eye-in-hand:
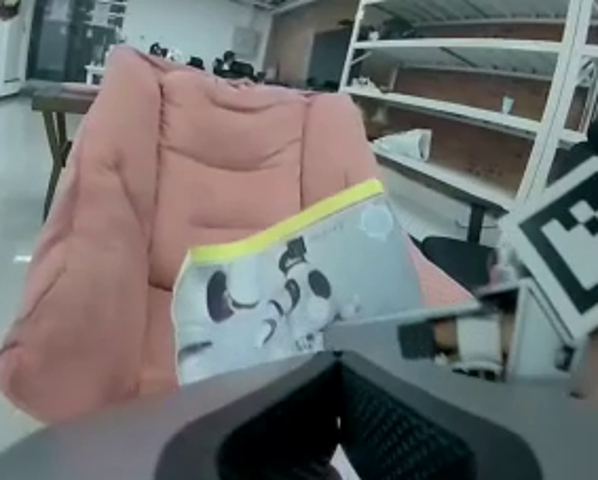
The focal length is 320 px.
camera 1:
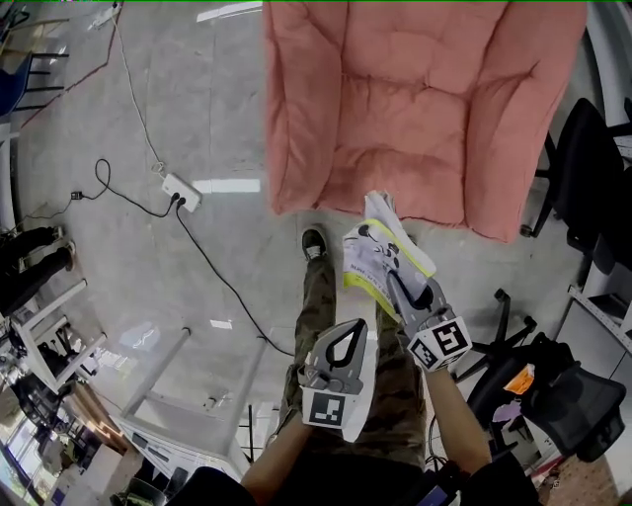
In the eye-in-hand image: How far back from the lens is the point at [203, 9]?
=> 5.05 metres or so.
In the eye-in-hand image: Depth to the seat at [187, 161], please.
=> Looks like 0.69 metres.
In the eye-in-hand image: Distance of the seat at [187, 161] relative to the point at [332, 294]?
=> approx 0.59 metres
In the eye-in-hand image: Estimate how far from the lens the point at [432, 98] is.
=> Around 2.59 metres.
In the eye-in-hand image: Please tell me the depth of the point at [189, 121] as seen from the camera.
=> It's about 0.68 metres away.
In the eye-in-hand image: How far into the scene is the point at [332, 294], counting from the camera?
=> 0.21 metres or so.
